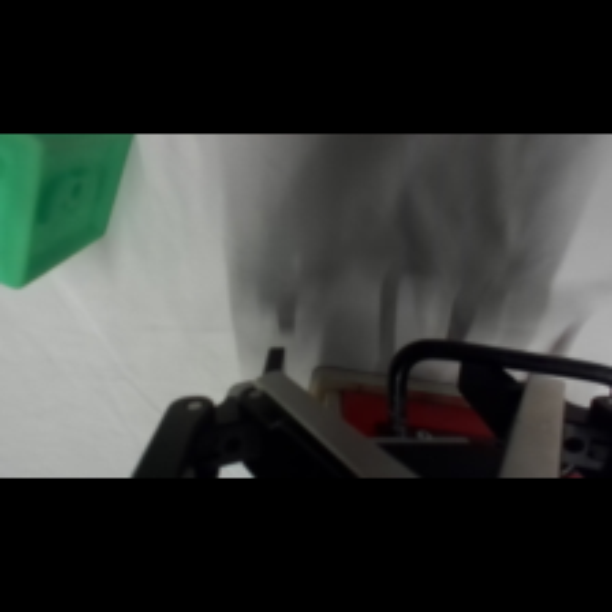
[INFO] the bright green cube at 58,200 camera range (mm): 110
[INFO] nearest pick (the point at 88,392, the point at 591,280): point at 591,280
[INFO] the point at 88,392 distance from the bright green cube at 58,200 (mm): 141
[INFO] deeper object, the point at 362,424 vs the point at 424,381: point at 424,381
